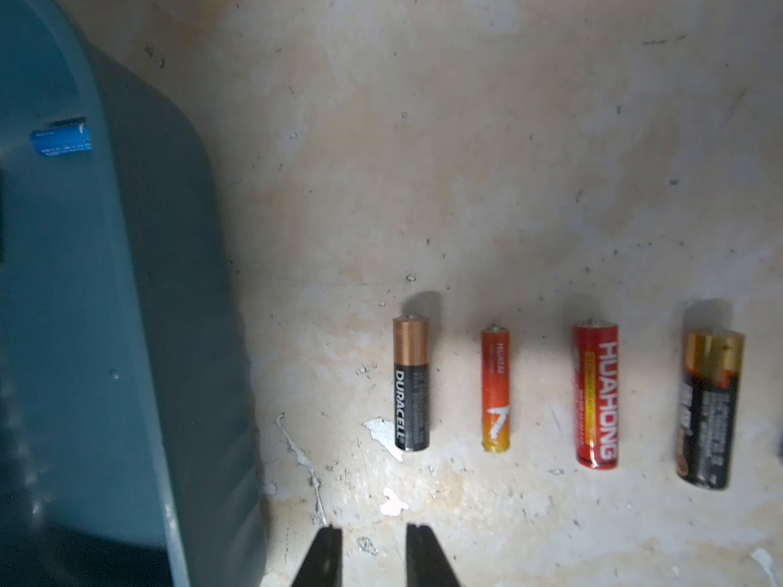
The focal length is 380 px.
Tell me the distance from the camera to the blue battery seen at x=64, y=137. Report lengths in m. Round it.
0.16 m

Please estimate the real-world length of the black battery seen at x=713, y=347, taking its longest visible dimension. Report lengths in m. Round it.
0.05 m

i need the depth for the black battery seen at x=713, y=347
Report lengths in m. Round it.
0.12 m

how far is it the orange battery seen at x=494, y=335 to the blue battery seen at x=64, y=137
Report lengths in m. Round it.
0.19 m

